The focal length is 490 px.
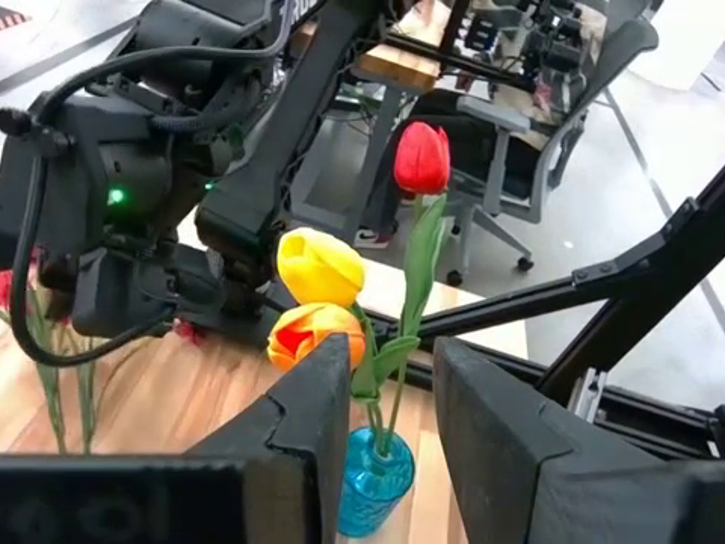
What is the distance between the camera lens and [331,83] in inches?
18.37

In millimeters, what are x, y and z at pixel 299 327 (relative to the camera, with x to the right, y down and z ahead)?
(-24, 21, 184)

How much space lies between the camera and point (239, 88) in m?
0.296

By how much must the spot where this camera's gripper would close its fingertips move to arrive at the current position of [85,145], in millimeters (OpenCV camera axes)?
(-145, -82, 128)

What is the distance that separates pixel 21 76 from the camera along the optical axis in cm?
244.6

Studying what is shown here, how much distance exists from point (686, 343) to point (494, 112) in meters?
1.473

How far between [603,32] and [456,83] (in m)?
0.429

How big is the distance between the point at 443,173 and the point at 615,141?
402.8 cm

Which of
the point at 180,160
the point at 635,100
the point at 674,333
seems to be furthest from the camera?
the point at 635,100

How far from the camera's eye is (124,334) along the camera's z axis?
1.011 ft

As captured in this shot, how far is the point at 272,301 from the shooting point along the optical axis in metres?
0.531

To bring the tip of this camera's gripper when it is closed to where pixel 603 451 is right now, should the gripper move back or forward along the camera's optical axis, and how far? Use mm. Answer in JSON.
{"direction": "back", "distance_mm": 49}

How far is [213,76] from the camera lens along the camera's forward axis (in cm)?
28.7

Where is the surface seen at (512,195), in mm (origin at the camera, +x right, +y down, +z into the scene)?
(552, -281, 1810)

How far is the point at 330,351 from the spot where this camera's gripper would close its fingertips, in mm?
21

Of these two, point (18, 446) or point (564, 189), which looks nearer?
point (18, 446)

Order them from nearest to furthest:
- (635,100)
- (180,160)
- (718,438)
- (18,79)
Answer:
(180,160)
(718,438)
(18,79)
(635,100)

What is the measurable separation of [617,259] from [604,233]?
253.4 cm

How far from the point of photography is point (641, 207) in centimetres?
302.9

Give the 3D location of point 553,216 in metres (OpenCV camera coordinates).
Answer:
(1.036, -0.299, 2.671)

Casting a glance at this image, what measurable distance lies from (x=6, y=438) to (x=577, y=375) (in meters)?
0.525

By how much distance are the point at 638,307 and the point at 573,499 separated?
43.1 cm

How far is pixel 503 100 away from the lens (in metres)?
1.518

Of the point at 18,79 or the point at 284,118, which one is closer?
the point at 284,118

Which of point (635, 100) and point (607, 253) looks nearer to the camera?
point (607, 253)

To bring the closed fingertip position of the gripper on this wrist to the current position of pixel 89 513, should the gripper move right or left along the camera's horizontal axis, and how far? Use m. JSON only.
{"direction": "left", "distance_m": 0.028}

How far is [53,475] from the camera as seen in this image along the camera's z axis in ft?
0.113
